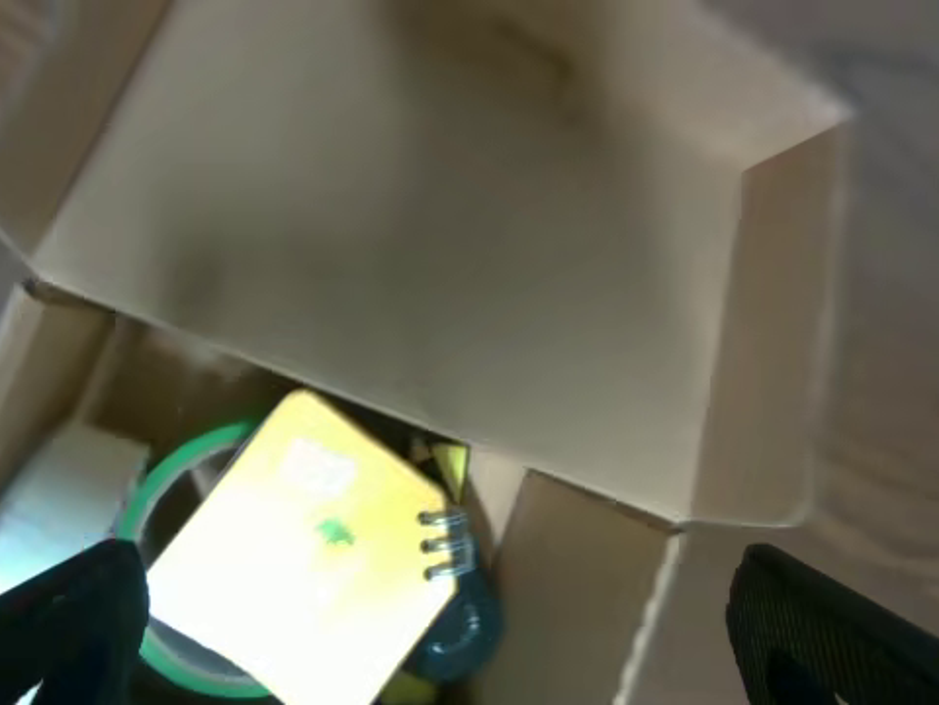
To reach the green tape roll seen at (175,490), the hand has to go left.
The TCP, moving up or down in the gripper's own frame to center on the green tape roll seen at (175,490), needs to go 2.1 in down.
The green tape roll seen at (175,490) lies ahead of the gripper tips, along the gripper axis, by 3.5 in.
